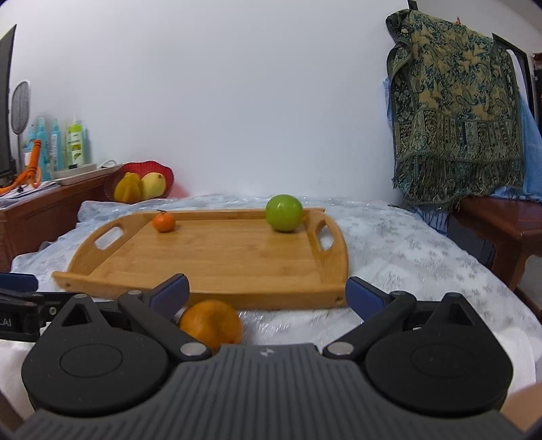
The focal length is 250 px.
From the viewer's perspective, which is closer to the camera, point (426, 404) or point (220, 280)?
point (426, 404)

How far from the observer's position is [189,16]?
2.098 ft

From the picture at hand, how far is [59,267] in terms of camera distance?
306 millimetres

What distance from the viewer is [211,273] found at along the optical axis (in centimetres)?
29.1

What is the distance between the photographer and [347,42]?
644mm

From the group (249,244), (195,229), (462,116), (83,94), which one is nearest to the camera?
(249,244)

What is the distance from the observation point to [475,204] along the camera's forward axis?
0.514 metres

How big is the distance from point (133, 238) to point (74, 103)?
860 millimetres

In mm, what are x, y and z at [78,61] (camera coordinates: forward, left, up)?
(689, 812, 662)

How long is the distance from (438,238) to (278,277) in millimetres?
332

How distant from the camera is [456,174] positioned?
602 millimetres

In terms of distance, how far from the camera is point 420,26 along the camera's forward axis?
0.530m

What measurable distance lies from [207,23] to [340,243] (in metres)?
0.826

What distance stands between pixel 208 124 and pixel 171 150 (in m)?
0.157

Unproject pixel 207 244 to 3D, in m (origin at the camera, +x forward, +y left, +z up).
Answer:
(0.368, 0.091, -0.041)

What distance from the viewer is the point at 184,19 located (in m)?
0.644

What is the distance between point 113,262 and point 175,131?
58.6 cm

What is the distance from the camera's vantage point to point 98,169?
679 millimetres

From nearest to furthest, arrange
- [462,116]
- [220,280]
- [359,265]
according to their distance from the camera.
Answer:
[220,280], [359,265], [462,116]

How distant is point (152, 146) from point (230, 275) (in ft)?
2.276

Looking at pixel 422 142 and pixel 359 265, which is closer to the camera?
pixel 359 265

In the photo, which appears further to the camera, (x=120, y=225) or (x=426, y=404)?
(x=120, y=225)

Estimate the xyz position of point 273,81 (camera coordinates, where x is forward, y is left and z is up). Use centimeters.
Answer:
(70.7, -1.5, 42.1)
